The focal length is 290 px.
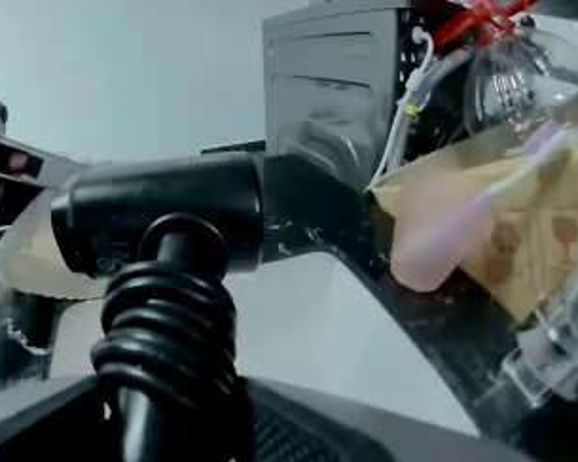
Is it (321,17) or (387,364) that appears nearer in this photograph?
(387,364)

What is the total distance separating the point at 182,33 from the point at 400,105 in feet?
5.75

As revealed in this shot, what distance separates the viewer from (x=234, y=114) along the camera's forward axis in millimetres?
2064

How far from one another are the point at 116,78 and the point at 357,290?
1.96 m

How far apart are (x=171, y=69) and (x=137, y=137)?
53.5cm

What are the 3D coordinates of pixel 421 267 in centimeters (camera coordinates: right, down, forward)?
(12.4, 3.3, 27.6)

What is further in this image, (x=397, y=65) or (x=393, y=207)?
(x=397, y=65)

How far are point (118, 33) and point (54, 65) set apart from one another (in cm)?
46.9

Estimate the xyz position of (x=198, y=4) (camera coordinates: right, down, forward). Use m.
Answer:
(-0.462, -1.491, 1.538)

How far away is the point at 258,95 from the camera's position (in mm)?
2081

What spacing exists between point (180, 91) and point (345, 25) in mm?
1617

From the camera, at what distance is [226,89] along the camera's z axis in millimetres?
1936

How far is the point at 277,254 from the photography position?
12.66 inches

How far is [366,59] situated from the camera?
0.50 meters

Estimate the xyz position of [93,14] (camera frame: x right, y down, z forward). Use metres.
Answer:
(-1.050, -1.387, 1.225)

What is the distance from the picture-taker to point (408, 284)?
289 millimetres

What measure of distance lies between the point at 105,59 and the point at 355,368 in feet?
6.69

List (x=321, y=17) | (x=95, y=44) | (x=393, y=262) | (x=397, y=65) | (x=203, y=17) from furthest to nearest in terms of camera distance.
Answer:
1. (x=203, y=17)
2. (x=95, y=44)
3. (x=321, y=17)
4. (x=397, y=65)
5. (x=393, y=262)

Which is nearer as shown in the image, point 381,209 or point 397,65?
point 381,209

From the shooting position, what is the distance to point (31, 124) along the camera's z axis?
51.22 inches

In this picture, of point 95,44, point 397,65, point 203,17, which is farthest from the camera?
point 203,17

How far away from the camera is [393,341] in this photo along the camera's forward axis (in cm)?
25.7

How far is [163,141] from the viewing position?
1.88m
